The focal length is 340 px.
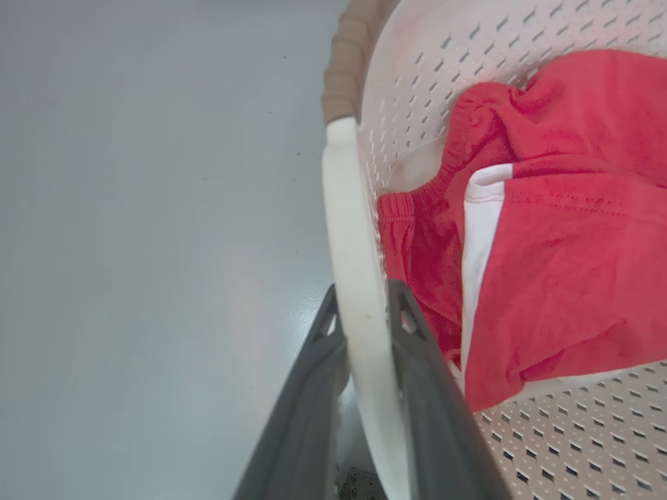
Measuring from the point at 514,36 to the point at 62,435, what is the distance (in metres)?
0.36

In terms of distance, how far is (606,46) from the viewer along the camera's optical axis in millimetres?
139

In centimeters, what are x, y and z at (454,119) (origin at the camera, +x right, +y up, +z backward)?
(6.1, 6.6, -16.4)

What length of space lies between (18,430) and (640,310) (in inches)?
15.75

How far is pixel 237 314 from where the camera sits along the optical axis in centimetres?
23.3

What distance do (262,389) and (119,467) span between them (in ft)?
0.38

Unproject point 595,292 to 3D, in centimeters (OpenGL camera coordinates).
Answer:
(12.1, -2.0, -14.4)

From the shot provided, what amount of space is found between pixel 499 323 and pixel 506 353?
17mm

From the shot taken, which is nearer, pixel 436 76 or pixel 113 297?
pixel 436 76

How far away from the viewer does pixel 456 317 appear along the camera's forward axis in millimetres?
188

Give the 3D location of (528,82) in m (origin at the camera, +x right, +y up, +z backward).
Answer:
(0.096, 0.084, -0.154)

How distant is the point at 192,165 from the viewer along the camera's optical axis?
231 mm

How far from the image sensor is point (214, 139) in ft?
0.75

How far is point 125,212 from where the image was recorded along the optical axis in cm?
24.0

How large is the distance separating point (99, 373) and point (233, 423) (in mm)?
97

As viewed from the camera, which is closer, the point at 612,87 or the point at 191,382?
the point at 612,87

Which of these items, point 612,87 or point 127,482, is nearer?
point 612,87

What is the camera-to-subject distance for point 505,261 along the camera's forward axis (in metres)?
0.16

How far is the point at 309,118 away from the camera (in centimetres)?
22.1

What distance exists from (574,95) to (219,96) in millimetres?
210

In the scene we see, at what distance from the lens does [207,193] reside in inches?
9.10
